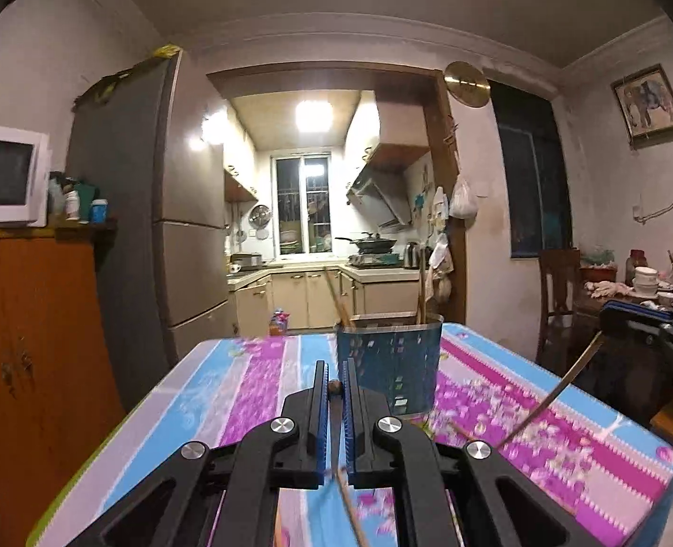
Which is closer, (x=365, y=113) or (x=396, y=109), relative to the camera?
(x=396, y=109)

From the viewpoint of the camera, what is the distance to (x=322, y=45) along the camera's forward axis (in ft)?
4.68

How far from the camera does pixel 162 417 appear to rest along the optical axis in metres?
0.36

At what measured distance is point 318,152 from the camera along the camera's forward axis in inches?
143.39

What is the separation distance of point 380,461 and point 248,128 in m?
3.28

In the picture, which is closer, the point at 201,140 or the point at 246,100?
the point at 201,140

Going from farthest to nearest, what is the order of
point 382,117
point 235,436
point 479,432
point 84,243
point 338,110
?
point 338,110
point 382,117
point 84,243
point 235,436
point 479,432

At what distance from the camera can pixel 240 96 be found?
1.65 meters

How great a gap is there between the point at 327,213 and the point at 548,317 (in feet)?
9.65

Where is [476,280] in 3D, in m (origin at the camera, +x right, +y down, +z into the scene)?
(0.830, 0.035, 1.589)

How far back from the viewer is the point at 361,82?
1.61 meters

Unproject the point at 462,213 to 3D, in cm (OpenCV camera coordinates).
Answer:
(70.5, -34.2, 150.3)

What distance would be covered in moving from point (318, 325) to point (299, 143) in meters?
2.25

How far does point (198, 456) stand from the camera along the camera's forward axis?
59 mm

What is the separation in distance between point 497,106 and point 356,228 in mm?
2299

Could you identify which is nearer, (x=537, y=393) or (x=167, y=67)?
(x=537, y=393)

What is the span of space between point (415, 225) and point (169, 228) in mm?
1916

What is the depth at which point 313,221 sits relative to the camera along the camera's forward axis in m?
3.82

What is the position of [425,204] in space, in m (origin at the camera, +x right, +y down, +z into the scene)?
(0.664, -0.520, 2.074)

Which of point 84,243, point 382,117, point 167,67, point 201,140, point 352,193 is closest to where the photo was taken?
point 84,243

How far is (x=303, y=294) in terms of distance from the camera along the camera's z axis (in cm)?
326.5

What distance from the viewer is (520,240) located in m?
1.68

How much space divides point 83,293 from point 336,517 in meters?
0.92
